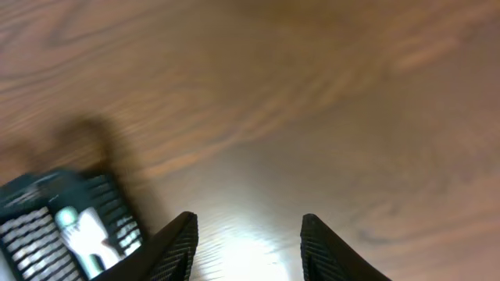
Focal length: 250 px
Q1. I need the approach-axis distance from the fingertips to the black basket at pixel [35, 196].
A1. Close to 18.7 centimetres.

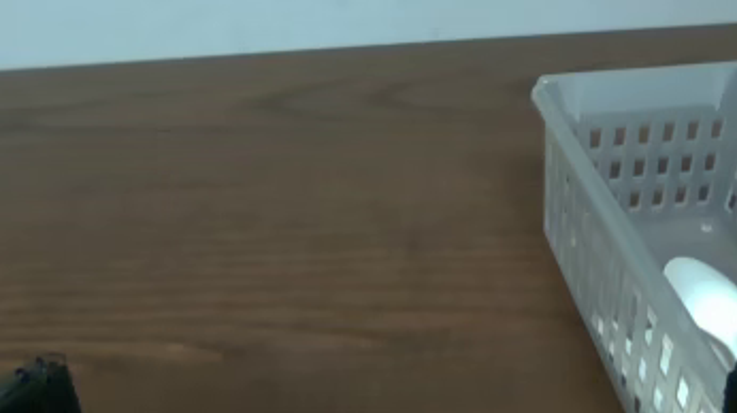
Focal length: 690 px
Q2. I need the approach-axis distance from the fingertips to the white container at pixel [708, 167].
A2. Close to 26.8 centimetres.

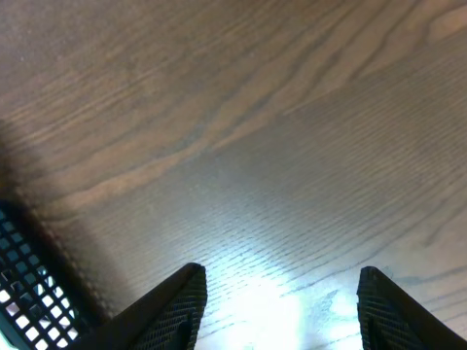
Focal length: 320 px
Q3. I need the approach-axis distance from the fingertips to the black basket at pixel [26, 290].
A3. Close to 12.2 centimetres.

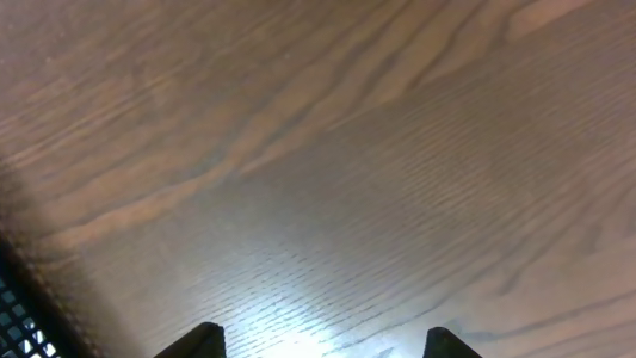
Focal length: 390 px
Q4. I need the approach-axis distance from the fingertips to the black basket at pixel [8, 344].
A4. Close to 12.5 centimetres.

